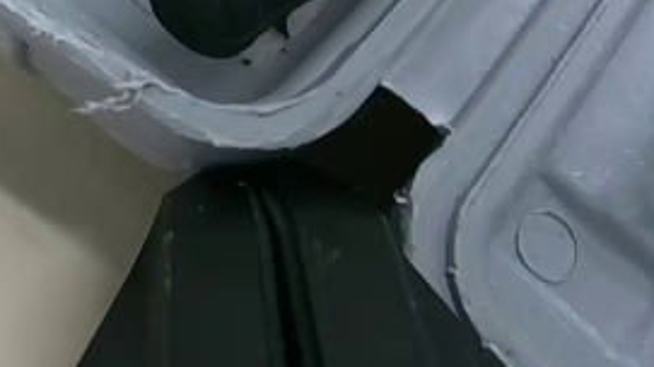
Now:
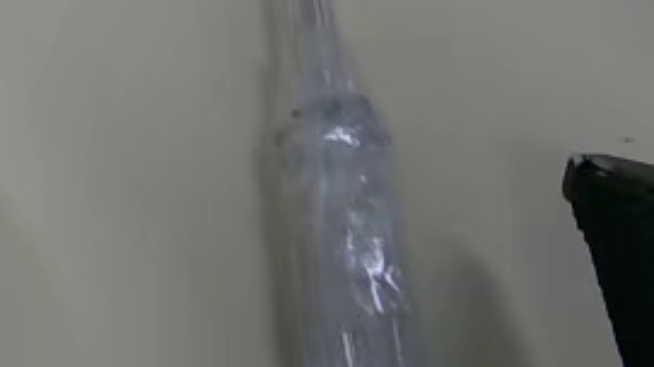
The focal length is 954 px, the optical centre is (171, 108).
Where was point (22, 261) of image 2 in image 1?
out of view
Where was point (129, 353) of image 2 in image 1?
out of view
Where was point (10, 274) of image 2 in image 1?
out of view
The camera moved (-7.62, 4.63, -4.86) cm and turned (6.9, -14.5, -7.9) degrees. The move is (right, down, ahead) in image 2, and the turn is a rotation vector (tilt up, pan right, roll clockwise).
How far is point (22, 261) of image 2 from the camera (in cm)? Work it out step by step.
Match in image 1: out of view, so can't triangulate
Depth by eye: about 11.8 cm
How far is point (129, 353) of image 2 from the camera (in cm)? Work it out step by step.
Match in image 1: out of view, so can't triangulate
Depth by eye: about 11.4 cm
